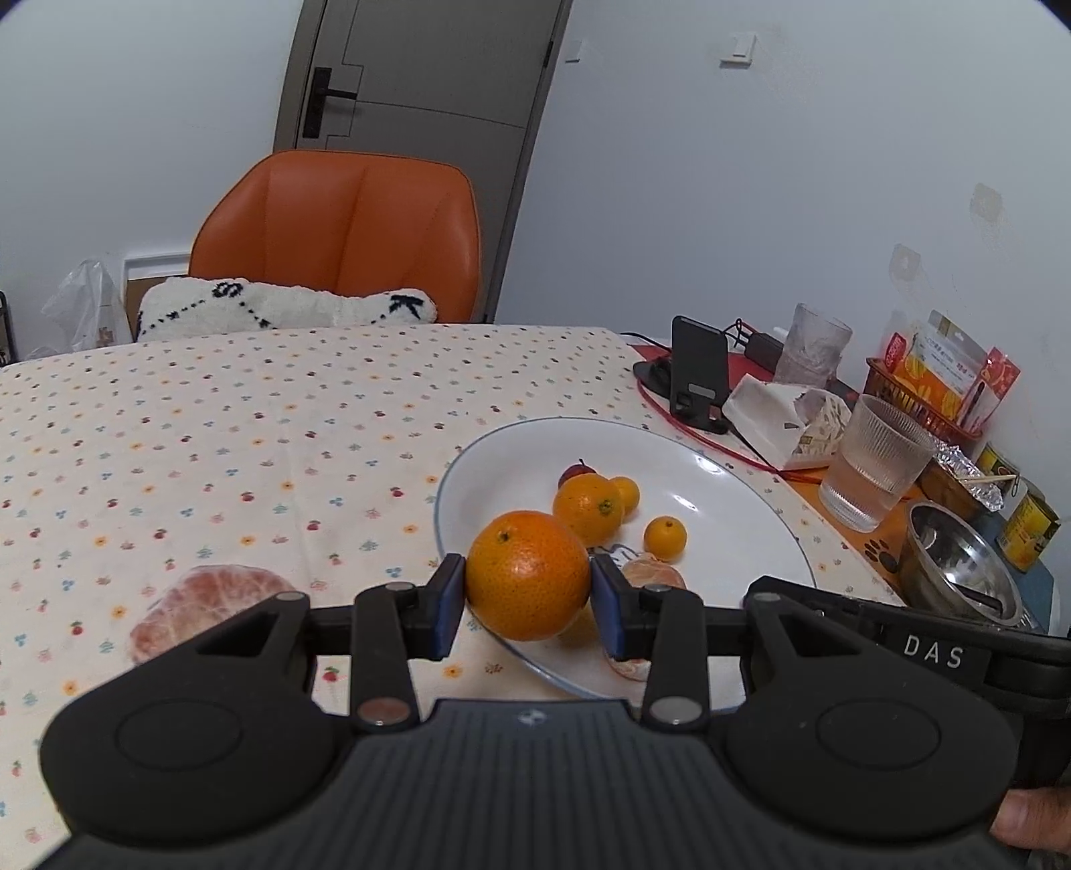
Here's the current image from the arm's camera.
Input: how wide the orange at (x=526, y=569) is?
Output: about 3.6 centimeters
Input: Looking at this photo, what's the depth of the small round yellow-brown fruit at (x=663, y=536)?
Output: about 26.7 centimeters
Input: depth of the plate at (x=737, y=542)
Output: about 28.6 centimeters
